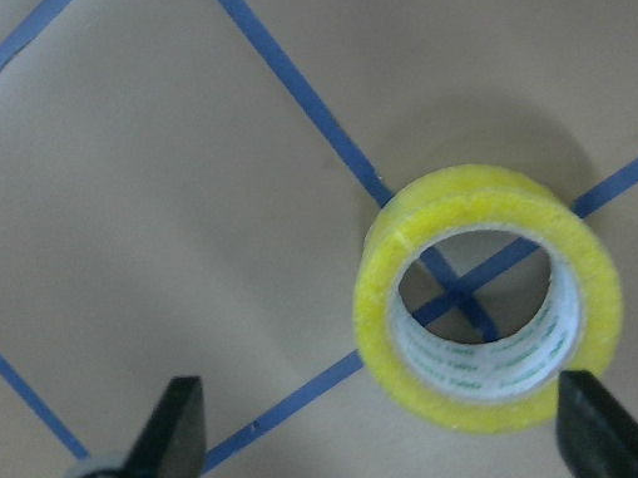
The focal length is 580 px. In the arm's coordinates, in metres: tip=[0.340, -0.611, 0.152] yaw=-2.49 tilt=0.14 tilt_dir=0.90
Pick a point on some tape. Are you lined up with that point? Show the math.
Tape: at (494, 387)
Spot straight below the gripper: (390, 274)
Gap right in the picture: about 0.048 m
Gap up in the picture: about -0.062 m
Picture right, in the arm's axes = (cos(yaw), sin(yaw)) = (cos(-2.49), sin(-2.49)) = (-0.795, -0.606)
Picture up, in the arm's axes = (-sin(yaw), cos(yaw)) = (0.606, -0.795)
Move = gap right * picture right + gap up * picture up = 0.048 * (-0.795, -0.606) + (-0.062) * (0.606, -0.795) = (-0.076, 0.020) m
New position = tip + move = (0.340, -0.611) + (-0.076, 0.020) = (0.264, -0.591) m
Distance to move = sqrt((-0.076)^2 + 0.020^2) = 0.079 m
Lined up (within 0.02 m)? 0.079 >= 0.02, so no
